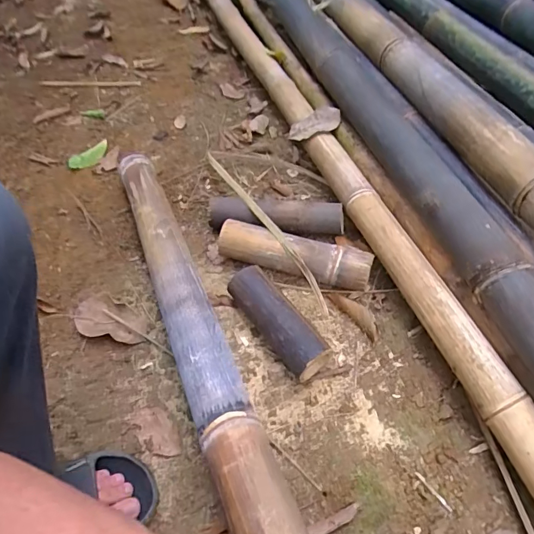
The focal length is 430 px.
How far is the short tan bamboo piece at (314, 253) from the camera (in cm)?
71.1
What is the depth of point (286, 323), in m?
0.604
